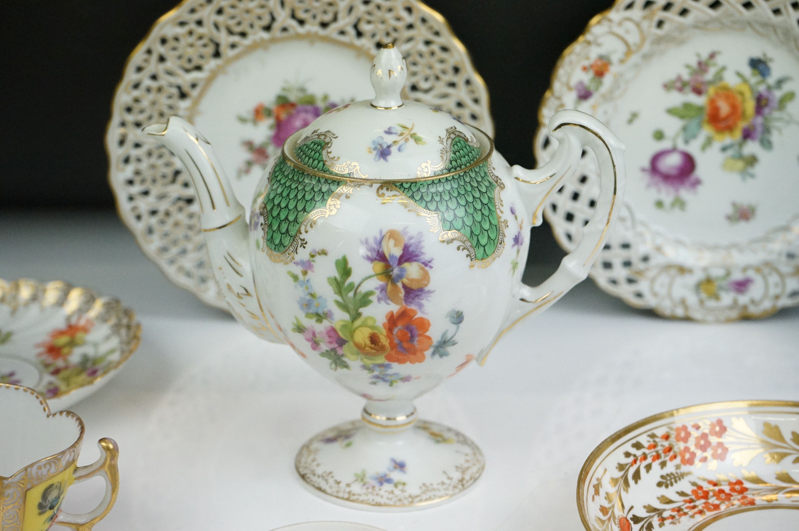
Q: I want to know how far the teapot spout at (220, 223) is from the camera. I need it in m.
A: 0.645
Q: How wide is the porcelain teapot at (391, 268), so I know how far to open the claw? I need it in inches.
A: 8.4
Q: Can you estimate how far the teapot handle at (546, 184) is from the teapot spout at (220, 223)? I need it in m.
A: 0.159
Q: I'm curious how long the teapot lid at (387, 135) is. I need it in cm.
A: 9.2
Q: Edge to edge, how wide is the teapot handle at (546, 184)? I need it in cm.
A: 4.7
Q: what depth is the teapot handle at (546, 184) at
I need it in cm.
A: 64.2
